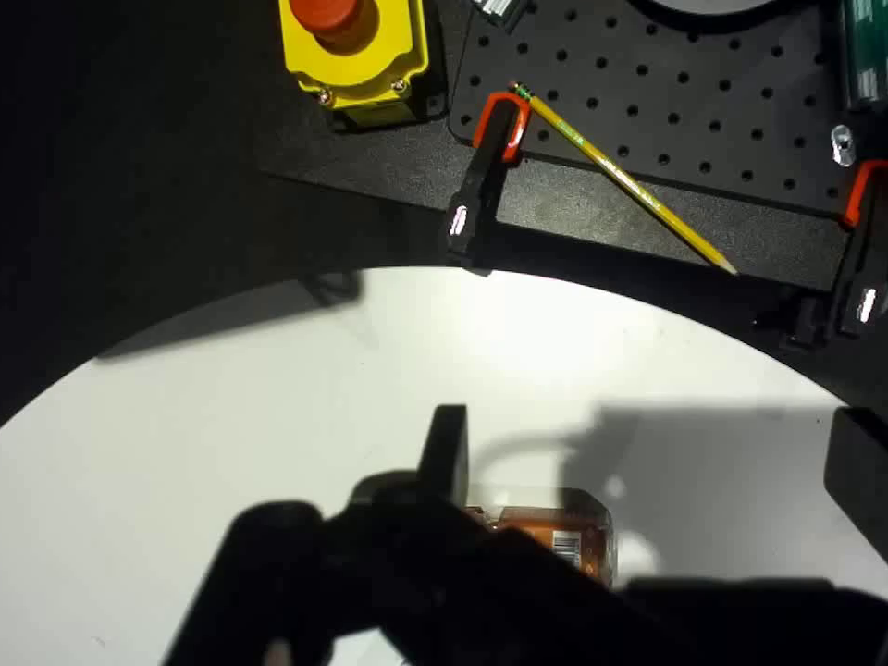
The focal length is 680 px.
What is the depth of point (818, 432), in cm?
45.0
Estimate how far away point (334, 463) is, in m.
0.49
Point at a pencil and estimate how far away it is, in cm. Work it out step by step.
Position in the image: (625, 178)
Opposite edges: (512, 84), (734, 274)
Size in pixels = sqrt((734 - 512)^2 + (274 - 84)^2) = 292 px
Physical size: about 17.6 cm
Depth = focal length * physical size / size in pixels = 680 * 17.6 / 292 = 41.0 cm
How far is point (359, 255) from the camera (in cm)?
128.4
